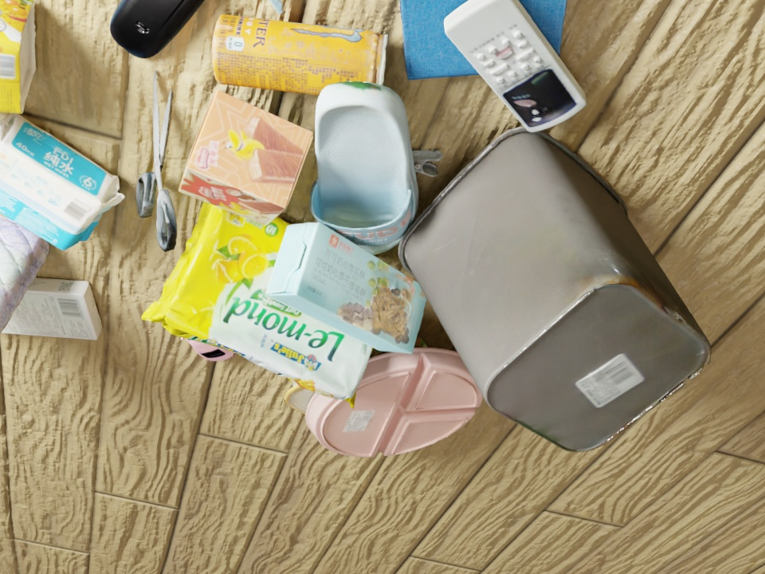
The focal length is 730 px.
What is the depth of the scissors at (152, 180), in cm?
71.9
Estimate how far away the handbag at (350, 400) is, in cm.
90.6
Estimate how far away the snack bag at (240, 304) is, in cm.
78.4
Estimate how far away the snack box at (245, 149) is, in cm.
67.7
